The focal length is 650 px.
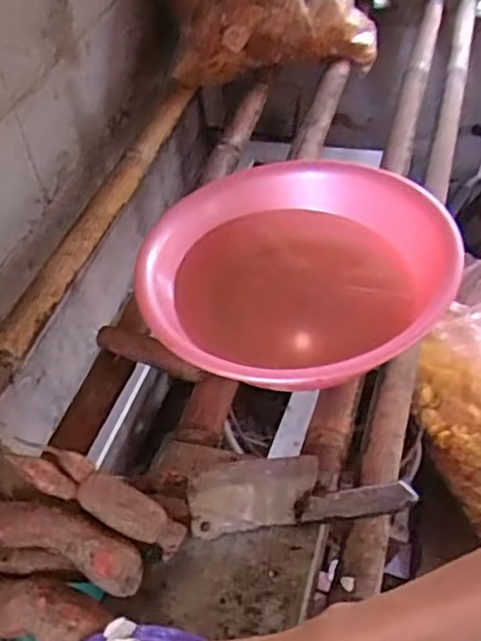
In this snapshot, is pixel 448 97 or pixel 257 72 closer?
pixel 448 97

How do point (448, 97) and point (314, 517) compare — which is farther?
point (448, 97)

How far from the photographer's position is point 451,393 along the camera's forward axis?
1.433 meters

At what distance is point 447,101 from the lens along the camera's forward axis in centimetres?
132.6

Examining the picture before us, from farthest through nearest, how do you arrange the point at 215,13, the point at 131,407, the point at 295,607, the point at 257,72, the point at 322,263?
the point at 131,407 > the point at 257,72 > the point at 215,13 > the point at 322,263 > the point at 295,607

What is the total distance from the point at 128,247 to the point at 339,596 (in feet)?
3.574

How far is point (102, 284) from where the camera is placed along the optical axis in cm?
148.9

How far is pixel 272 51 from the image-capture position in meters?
1.389

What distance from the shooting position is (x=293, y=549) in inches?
26.53

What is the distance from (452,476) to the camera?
1.490 metres

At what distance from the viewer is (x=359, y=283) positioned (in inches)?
39.36

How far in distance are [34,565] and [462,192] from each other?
145.7 cm

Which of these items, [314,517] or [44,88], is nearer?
[314,517]

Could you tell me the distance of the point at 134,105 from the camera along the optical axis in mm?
1374

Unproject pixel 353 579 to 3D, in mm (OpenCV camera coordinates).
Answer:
(116, 267, 656)

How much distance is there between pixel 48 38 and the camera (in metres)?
1.124

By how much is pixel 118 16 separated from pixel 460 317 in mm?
897

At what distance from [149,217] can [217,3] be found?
21.70 inches

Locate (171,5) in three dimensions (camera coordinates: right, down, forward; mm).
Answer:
(-131, -605, 1267)

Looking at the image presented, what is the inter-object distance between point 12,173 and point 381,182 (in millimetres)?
592

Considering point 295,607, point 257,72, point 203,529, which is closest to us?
point 295,607

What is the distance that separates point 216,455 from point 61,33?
32.55 inches

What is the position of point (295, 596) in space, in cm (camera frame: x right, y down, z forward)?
(5.5, 27.7, 64.0)
